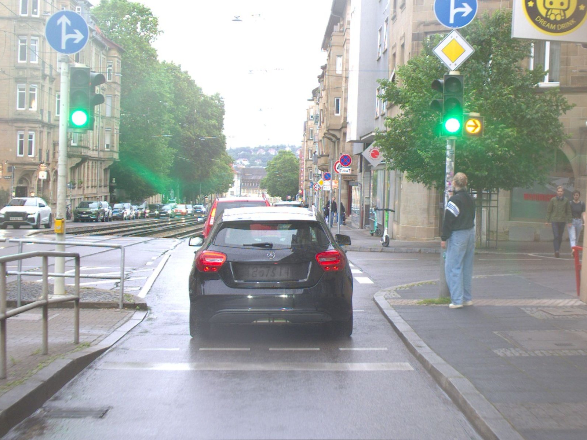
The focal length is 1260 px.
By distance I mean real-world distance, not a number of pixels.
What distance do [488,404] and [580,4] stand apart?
8382mm

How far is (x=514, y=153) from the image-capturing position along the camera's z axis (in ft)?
114

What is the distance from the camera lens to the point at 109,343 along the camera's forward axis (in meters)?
13.1

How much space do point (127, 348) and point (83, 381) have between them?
2.37m

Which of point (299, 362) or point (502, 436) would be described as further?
point (299, 362)

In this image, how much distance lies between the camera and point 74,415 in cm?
896

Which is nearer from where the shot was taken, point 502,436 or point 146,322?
point 502,436

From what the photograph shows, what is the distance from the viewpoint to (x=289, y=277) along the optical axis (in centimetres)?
1281

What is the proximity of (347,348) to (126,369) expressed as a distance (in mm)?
2572

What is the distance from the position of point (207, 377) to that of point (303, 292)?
2.30 m

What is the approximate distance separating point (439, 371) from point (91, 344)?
3.81 metres

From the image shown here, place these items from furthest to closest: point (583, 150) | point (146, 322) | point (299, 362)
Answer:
1. point (583, 150)
2. point (146, 322)
3. point (299, 362)

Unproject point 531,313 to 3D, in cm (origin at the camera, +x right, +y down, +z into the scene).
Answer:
(287, 112, 1516)

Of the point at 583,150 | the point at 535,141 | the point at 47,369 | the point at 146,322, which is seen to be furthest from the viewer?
the point at 583,150

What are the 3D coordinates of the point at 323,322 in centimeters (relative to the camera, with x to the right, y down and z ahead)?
(30, 104, 1282)

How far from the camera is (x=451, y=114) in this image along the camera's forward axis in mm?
38010

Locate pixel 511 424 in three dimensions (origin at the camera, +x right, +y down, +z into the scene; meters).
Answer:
(1.41, 1.31, 8.11)

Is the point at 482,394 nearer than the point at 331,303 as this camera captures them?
Yes

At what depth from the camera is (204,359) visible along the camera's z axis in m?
12.2

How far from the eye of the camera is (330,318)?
41.9ft

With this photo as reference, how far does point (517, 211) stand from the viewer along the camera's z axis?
137 ft

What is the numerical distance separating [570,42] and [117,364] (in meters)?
7.65

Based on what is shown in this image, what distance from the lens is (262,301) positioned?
12771 millimetres
